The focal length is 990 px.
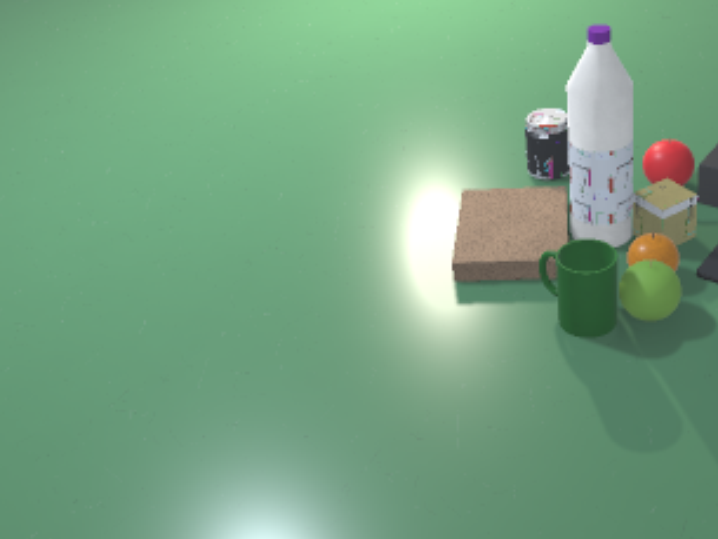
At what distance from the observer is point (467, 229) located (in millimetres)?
1389

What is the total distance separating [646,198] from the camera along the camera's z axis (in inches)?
51.77

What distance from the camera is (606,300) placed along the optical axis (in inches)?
46.28

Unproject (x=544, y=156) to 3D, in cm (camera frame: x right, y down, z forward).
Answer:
(28.9, -17.6, 150.1)

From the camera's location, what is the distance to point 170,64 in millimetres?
2131

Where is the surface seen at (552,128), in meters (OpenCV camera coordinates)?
(0.295, -0.216, 1.474)

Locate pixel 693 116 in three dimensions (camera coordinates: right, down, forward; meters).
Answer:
(0.580, -0.266, 1.640)

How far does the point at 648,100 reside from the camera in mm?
1714

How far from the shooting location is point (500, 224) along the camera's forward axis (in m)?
1.387

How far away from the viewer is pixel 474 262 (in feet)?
4.335

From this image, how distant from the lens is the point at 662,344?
3.844 ft

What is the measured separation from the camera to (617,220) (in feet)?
4.365
